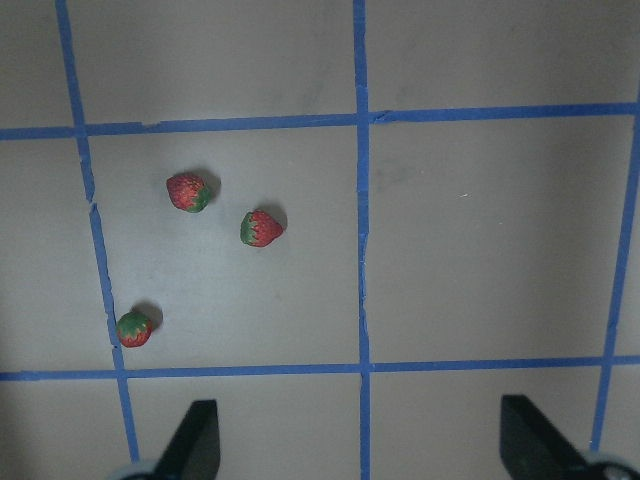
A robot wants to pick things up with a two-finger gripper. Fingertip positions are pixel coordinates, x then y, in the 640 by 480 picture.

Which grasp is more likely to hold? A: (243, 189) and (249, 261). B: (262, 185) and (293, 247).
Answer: A

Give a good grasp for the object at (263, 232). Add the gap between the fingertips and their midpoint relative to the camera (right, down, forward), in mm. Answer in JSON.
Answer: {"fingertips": [[234, 211], [290, 241]], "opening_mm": 57, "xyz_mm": [-52, -13, 416]}

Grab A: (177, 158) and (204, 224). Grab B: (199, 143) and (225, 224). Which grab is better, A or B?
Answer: A

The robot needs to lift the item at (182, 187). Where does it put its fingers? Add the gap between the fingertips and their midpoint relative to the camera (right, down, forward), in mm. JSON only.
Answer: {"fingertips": [[173, 161], [210, 218]], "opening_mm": 58, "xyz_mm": [-114, -45, 408]}

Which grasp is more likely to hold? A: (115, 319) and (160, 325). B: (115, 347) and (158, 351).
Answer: A

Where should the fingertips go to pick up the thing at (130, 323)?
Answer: [[115, 307], [160, 342]]

